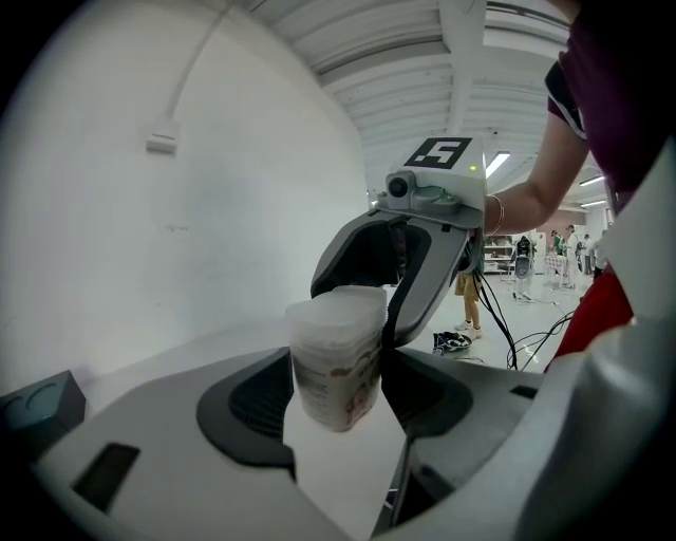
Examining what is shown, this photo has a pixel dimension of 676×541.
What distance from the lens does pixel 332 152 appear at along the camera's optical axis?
112.0 cm

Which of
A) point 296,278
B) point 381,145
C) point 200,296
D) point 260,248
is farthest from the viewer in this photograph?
point 381,145

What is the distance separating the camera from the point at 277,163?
632mm

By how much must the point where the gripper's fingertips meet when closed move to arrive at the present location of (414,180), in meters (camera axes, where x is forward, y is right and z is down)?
(0.014, 0.061, -0.134)

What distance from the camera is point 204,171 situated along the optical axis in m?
0.361

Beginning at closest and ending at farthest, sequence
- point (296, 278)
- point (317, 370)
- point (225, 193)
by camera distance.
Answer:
point (317, 370), point (225, 193), point (296, 278)

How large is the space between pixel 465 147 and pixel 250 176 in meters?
0.665

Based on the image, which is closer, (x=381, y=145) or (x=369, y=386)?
(x=369, y=386)

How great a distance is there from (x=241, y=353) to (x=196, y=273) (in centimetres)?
26.3

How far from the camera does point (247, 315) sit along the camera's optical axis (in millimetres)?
520

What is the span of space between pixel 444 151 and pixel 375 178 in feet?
13.077

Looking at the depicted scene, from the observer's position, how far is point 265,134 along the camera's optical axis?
55.1cm

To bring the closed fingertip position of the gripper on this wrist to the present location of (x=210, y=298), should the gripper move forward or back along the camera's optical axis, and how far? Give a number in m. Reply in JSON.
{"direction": "forward", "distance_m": 0.294}

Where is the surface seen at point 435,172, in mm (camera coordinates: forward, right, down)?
(107, 80, -80)

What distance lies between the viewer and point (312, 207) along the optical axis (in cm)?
88.9

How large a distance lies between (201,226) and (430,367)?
57.3 centimetres

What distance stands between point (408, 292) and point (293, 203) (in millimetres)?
786

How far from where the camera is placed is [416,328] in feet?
0.256

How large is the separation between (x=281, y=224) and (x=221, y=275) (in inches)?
13.60

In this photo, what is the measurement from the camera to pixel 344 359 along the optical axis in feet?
0.223

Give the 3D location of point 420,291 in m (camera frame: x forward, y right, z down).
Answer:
(0.084, 0.047, 0.012)

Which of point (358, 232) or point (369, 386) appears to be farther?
point (358, 232)

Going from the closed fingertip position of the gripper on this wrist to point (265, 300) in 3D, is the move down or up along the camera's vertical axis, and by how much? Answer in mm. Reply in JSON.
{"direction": "down", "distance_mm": 68}

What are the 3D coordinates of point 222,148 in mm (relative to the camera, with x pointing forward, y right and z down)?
(397, -398, -420)

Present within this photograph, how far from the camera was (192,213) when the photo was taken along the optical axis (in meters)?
0.351

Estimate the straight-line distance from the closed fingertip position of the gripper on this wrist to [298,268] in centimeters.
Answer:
70.3

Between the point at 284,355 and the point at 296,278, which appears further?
the point at 296,278
